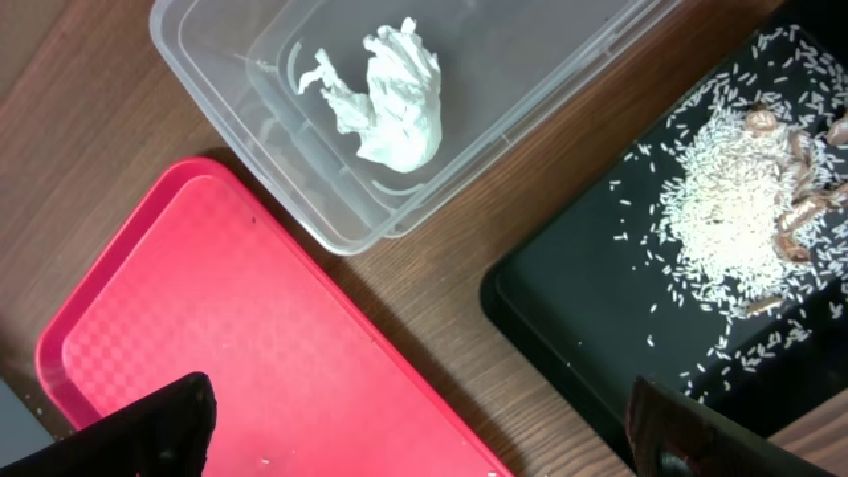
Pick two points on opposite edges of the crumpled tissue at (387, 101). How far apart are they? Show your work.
Real span ≈ 7.7 cm
Opposite edges: (335, 122), (440, 81)
Span in the image = √((440 − 335)² + (122 − 81)²) = 113 px
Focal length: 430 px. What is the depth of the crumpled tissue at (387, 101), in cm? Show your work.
Distance = focal length × real span ÷ span in the image = 430 × 7.7 ÷ 113 = 29.3 cm
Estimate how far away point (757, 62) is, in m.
0.266
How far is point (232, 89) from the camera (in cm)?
27.1
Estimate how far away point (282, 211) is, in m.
0.345
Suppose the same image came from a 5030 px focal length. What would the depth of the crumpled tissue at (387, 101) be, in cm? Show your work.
Distance = focal length × real span ÷ span in the image = 5030 × 7.7 ÷ 113 = 342.8 cm
